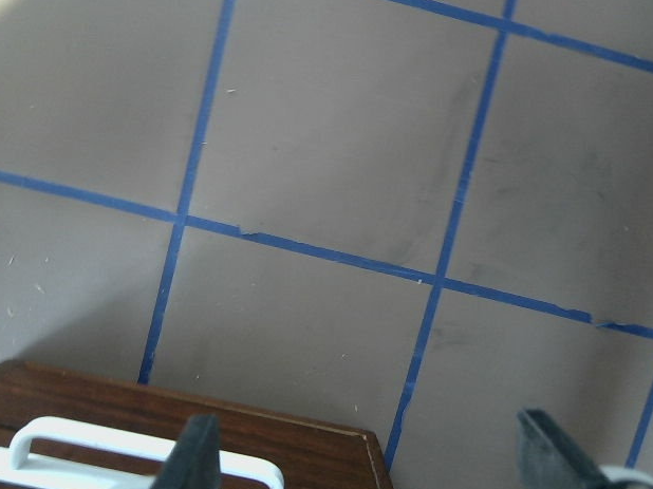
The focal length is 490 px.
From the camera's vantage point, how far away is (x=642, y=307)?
1.518ft

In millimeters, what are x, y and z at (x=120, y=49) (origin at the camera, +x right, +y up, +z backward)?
(-178, 169, -424)

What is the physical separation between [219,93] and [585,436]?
0.471 m

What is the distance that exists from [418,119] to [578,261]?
0.199m

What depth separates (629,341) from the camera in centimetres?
46.5

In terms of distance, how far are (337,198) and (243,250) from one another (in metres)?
0.097

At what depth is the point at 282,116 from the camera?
0.434m

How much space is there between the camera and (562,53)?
17.21 inches

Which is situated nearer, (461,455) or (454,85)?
(454,85)

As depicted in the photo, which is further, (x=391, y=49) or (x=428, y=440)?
(x=428, y=440)

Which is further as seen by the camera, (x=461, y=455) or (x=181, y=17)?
(x=461, y=455)

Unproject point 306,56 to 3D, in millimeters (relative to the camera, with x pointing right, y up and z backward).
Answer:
(-17, 165, -430)

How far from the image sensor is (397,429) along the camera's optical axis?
465 millimetres

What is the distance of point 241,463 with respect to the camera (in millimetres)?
311

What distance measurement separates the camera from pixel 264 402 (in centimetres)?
45.7

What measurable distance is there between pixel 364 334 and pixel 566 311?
192 mm

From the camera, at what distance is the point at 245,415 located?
43.4 centimetres

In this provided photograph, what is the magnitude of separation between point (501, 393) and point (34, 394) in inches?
15.96

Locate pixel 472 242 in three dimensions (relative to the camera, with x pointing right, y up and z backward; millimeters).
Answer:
(134, 2, -451)

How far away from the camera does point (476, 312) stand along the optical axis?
457 millimetres

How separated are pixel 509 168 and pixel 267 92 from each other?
0.747 ft
